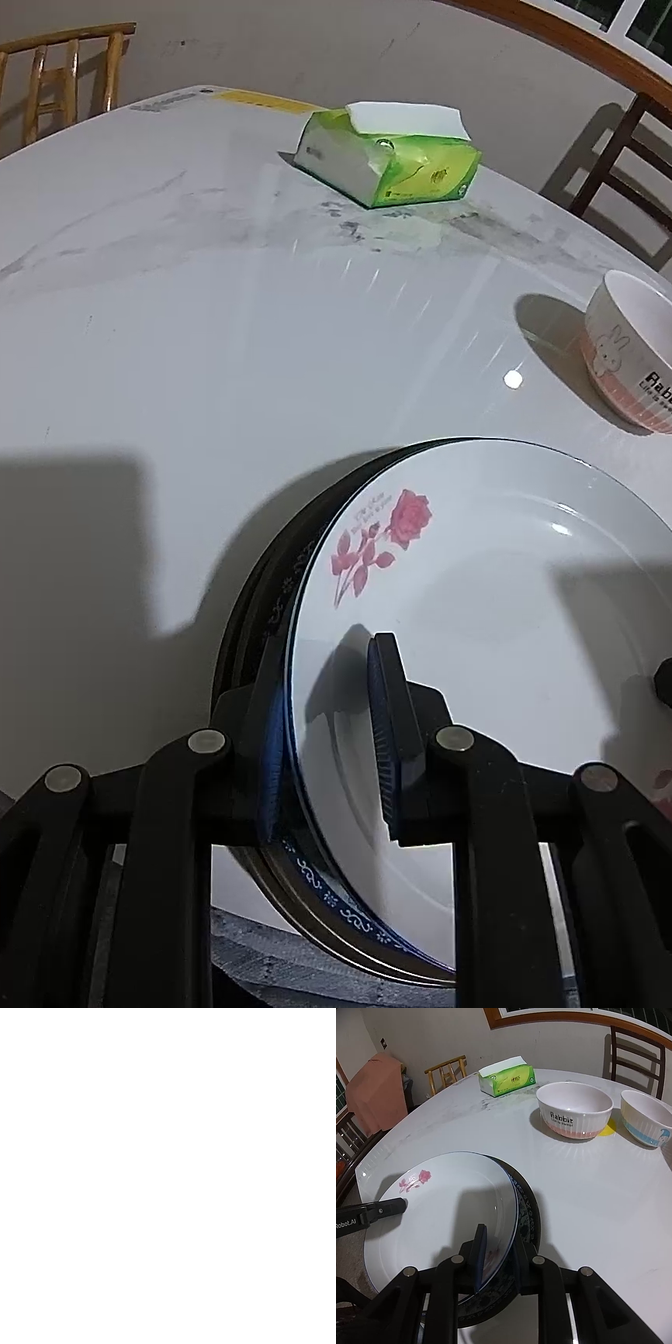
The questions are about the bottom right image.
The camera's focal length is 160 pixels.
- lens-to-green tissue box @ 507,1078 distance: 34cm.
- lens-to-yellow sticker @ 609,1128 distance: 22cm.
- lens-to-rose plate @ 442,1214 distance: 16cm.
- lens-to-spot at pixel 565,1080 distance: 38cm.
